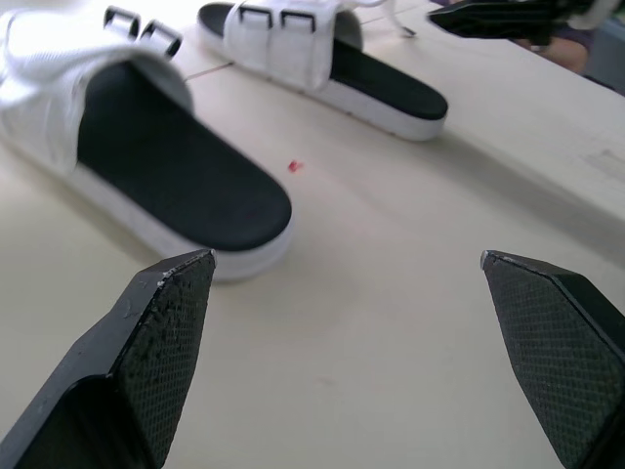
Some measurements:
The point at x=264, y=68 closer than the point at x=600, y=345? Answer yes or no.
no

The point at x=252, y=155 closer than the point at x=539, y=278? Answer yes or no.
no

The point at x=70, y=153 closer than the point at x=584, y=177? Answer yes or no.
yes

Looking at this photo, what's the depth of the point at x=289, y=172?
roughly 0.265 metres

